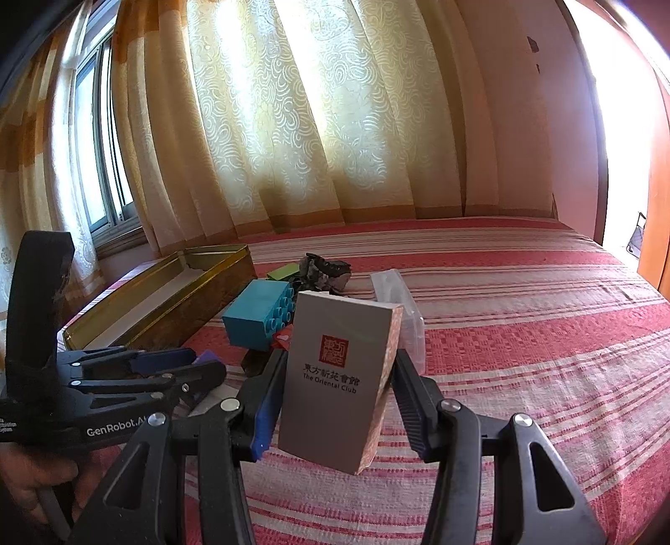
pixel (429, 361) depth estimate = 18.1 cm
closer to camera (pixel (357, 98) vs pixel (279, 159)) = pixel (357, 98)
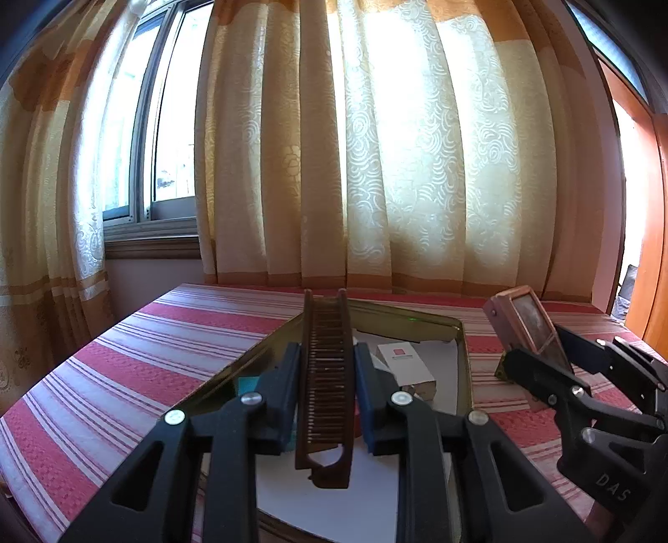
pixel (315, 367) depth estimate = 10.7 cm
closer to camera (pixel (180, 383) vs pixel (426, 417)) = pixel (426, 417)
